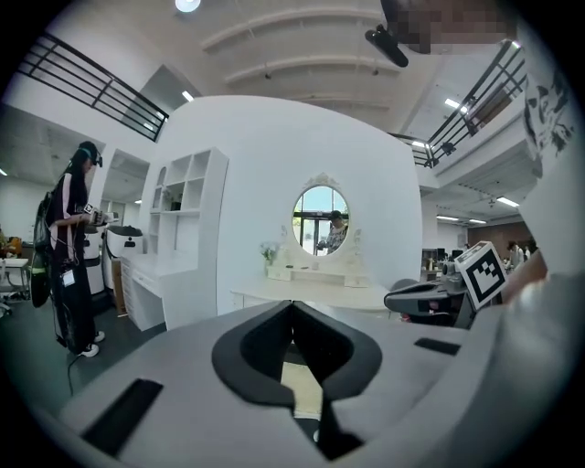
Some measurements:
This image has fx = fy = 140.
- the spot at pixel (x=345, y=143) z-depth: 109.2 cm
- lens-to-spot at pixel (x=297, y=244) distance: 109.1 cm
- distance camera to the spot at pixel (x=218, y=216): 127.8 cm
- the spot at pixel (x=372, y=131) camera range: 106.8 cm
- lens-to-spot at pixel (x=395, y=167) distance: 100.9 cm
- measured depth of the spot at pixel (x=254, y=253): 118.2 cm
- the spot at pixel (x=373, y=255) observed depth: 100.0 cm
